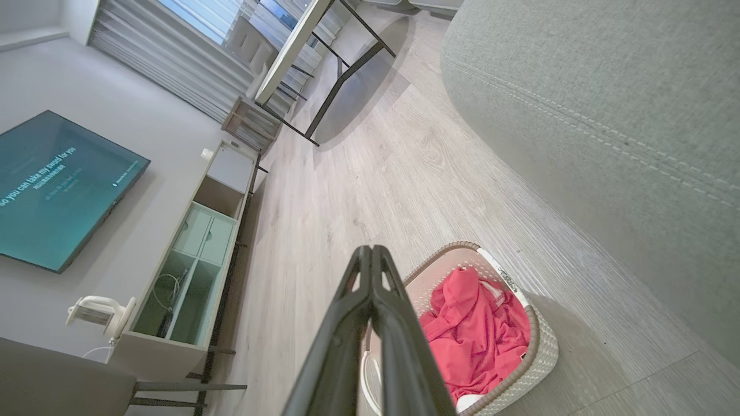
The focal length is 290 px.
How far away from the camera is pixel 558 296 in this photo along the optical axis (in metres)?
0.463

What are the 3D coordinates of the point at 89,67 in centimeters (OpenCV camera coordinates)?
(-313.8, -156.4, 309.7)

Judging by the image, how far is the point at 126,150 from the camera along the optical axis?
264.8 centimetres

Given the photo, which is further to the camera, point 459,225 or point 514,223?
point 459,225

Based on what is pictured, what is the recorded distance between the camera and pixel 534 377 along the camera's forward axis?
14.53 inches

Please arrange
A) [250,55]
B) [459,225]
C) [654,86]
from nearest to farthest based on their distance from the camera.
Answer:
[654,86]
[459,225]
[250,55]

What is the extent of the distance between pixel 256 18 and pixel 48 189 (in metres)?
2.740

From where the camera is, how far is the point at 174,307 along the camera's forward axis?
155.2 centimetres

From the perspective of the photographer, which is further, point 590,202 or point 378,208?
point 378,208

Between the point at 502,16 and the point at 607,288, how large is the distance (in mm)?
406

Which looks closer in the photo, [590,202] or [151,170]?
[590,202]

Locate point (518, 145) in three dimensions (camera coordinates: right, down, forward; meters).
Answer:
(0.173, -0.071, 0.330)

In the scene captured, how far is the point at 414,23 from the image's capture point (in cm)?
157.3

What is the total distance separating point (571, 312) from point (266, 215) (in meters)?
2.092

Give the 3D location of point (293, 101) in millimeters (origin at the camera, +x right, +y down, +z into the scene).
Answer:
(-952, -1325, 3615)

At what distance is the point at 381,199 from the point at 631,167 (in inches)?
32.66

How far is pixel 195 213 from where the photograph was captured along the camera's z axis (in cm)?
187.3

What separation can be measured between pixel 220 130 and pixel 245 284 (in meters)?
2.860

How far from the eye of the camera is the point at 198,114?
3.859 metres

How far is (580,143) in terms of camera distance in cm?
23.6

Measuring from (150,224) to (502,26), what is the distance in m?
2.859

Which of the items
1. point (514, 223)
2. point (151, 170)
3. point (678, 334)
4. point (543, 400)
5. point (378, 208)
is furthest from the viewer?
point (151, 170)

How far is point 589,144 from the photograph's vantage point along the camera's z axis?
22.8 cm
